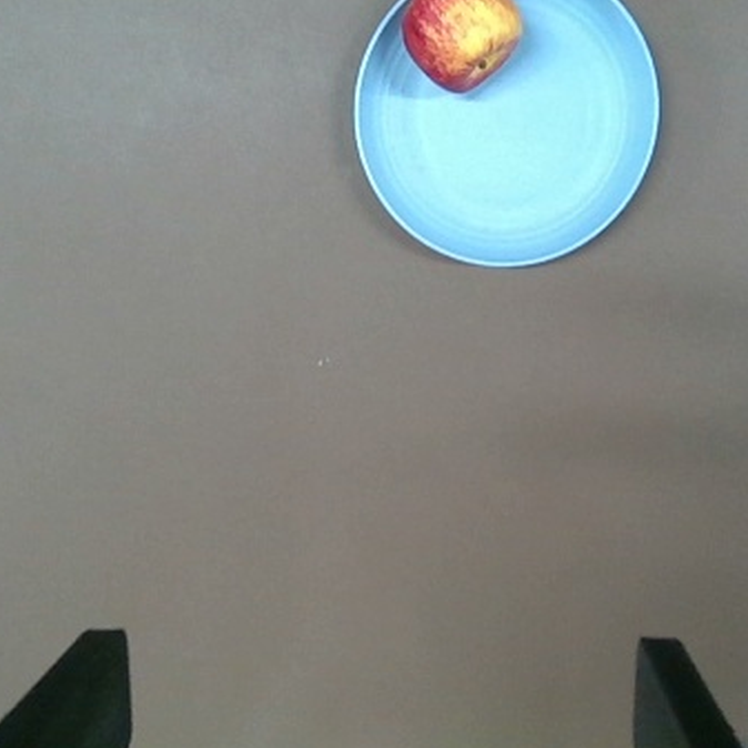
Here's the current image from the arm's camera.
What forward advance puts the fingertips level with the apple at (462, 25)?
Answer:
Around 36.3 centimeters to go.
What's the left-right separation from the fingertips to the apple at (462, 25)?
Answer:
2.4 centimeters to the right.
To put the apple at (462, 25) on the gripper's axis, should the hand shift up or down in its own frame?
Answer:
It's up.
